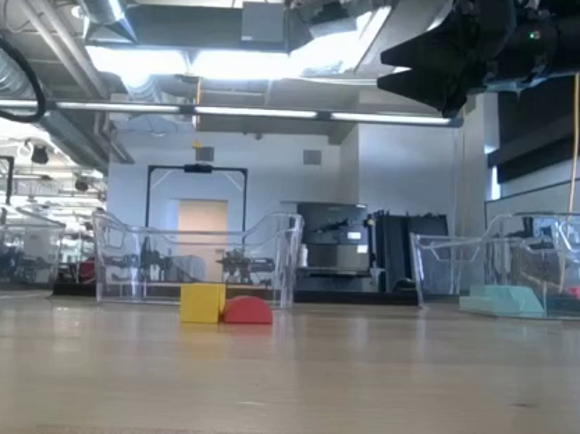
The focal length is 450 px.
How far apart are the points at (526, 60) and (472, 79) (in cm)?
5.4
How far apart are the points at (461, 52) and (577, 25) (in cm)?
11.6
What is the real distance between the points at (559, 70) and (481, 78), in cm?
6.8
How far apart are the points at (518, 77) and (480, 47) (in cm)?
9.3
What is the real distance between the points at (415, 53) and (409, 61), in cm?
0.9
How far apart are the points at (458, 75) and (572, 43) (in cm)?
10.1
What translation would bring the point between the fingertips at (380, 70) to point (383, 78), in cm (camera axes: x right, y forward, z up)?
1.1, 2.4, -0.1
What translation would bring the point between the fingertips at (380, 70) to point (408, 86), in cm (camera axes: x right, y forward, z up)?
3.7, 1.9, -1.1
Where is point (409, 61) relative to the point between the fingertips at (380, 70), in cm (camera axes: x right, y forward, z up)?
1.5, -4.3, -0.7
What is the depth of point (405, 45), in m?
0.439
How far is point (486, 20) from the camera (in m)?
0.369
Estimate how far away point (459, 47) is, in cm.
40.7
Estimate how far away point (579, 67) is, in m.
0.427
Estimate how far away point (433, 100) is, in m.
0.498
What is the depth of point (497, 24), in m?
0.367
